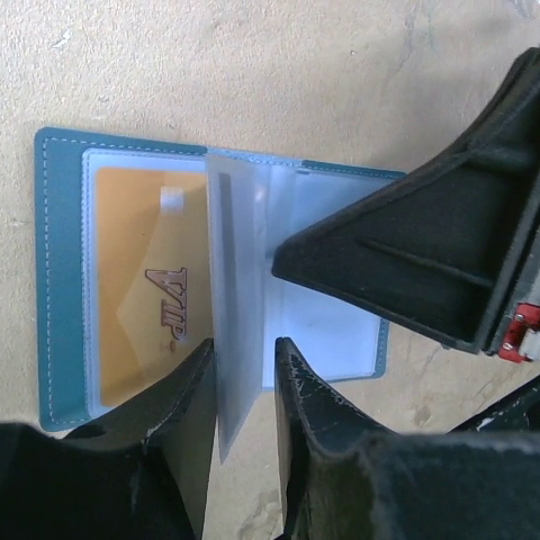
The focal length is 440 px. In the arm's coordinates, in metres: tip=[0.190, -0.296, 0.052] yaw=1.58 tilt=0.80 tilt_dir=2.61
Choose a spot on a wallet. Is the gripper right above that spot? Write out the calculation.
Wallet: at (159, 235)
Where the gripper would land: (206, 319)
Offset right in the image ≈ -0.019 m
Offset up in the image ≈ 0.036 m
Image right, in the arm's axes = (cos(yaw), sin(yaw)) = (cos(1.58), sin(1.58)) = (-0.009, 1.000)
Image up, in the arm's axes = (-sin(yaw), cos(yaw)) = (-1.000, -0.009)
Move = offset right × image right + offset up × image up = -0.019 × (-0.009, 1.000) + 0.036 × (-1.000, -0.009) = (-0.036, -0.019) m
Goal = tip + move = (0.190, -0.296) + (-0.036, -0.019) = (0.154, -0.315) m
Length of the move = √((-0.036)² + (-0.019)²) = 0.041 m
Lined up (within 0.02 m)? 0.041 ≥ 0.02, so no
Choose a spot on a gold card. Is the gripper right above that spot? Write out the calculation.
Gold card: at (151, 213)
Where the gripper would land: (206, 319)
Offset right in the image ≈ -0.022 m
Offset up in the image ≈ 0.044 m
Image right, in the arm's axes = (cos(yaw), sin(yaw)) = (cos(1.58), sin(1.58)) = (-0.009, 1.000)
Image up, in the arm's axes = (-sin(yaw), cos(yaw)) = (-1.000, -0.009)
Move = offset right × image right + offset up × image up = -0.022 × (-0.009, 1.000) + 0.044 × (-1.000, -0.009) = (-0.044, -0.022) m
Goal = tip + move = (0.190, -0.296) + (-0.044, -0.022) = (0.146, -0.318) m
Length of the move = √((-0.044)² + (-0.022)²) = 0.049 m
Lined up (within 0.02 m)? 0.049 ≥ 0.02, so no
